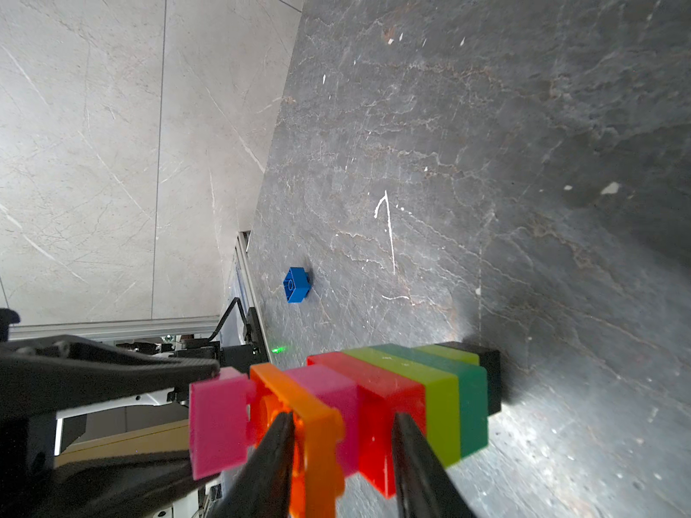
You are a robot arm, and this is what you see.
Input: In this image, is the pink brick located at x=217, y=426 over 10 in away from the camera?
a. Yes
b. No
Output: b
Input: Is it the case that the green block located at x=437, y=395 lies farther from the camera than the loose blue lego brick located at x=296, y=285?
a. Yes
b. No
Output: b
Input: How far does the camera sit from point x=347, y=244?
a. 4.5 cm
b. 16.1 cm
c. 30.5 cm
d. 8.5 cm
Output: c
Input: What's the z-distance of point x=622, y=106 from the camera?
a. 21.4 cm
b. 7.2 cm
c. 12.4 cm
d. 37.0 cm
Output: c
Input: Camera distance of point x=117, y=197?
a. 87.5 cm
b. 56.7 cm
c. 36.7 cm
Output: b
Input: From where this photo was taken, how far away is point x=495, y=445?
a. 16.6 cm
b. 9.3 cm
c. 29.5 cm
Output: a
